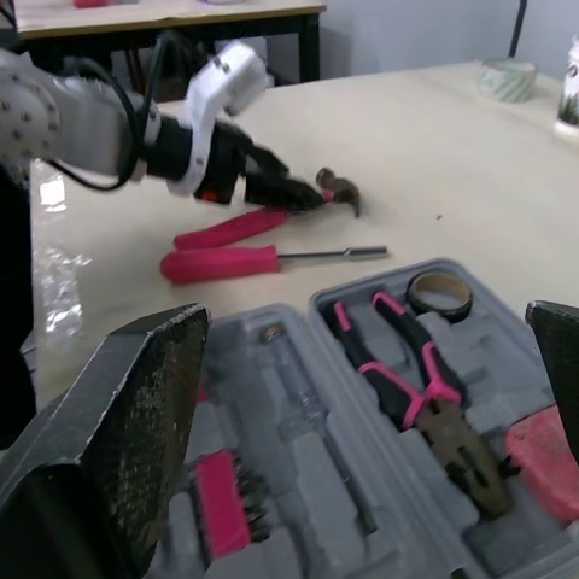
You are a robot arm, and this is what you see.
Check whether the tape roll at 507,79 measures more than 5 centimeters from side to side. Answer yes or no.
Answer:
Yes
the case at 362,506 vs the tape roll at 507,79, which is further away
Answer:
I'd go with the tape roll.
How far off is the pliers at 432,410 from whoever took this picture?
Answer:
The camera is 9.8 inches from the pliers at 432,410.
